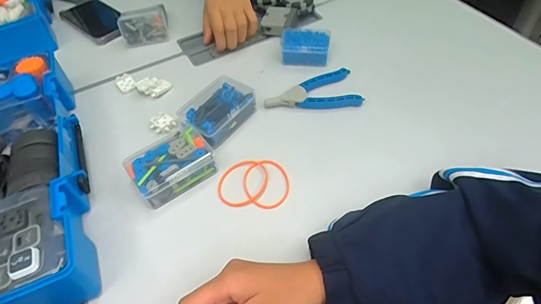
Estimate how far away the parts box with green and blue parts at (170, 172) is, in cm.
44.8
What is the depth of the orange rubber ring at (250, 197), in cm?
44.1
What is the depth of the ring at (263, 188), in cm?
43.8
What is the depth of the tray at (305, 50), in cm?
57.0
